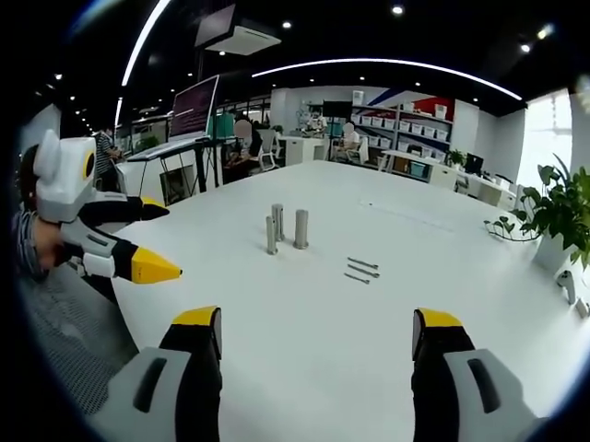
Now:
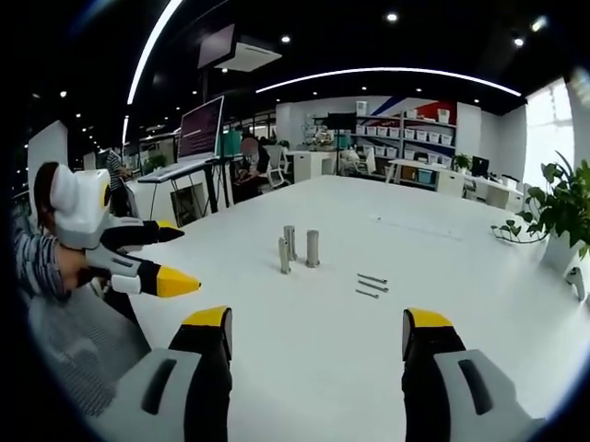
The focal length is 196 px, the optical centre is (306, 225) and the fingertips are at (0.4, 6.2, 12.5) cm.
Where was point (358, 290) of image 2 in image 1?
[348, 275]
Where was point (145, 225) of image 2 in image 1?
[128, 200]
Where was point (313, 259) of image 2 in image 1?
[302, 240]
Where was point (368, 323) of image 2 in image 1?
[358, 310]
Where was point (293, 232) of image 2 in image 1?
[281, 211]
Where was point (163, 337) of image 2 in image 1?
[146, 324]
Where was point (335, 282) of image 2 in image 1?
[323, 265]
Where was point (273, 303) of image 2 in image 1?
[258, 285]
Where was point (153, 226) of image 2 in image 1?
[137, 203]
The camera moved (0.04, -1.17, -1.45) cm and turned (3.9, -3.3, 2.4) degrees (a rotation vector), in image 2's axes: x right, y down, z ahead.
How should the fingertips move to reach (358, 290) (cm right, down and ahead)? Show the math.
Same point in image 1: (348, 275)
Lens distortion: small
Without the rotation = (348, 275) rotated by (-3.9, 3.3, -2.4) degrees = (363, 288)
Shift in x = 363 - 358 = 5 px, too small to triangulate
Depth ≈ 27.9 cm
Right of the camera ≈ 8.0 cm
Down from the camera ≈ 10.0 cm
Offset = (right, down, depth) - fingertips = (8.0, 10.0, 27.9) - (0.4, 6.2, 12.5) = (7.6, 3.8, 15.4) cm
If I closed now, would that point be between the fingertips? no
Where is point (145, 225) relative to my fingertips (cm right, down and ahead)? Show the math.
Same point in image 1: (128, 200)
Lens distortion: too large to triangulate
Depth ≈ 19.6 cm
Right of the camera ≈ -21.7 cm
Down from the camera ≈ 0.0 cm
Offset = (right, down, depth) - fingertips = (-21.7, 0.0, 19.6) - (0.4, 6.2, 12.5) = (-22.1, -6.2, 7.1) cm
If I closed now, would that point be between the fingertips? no
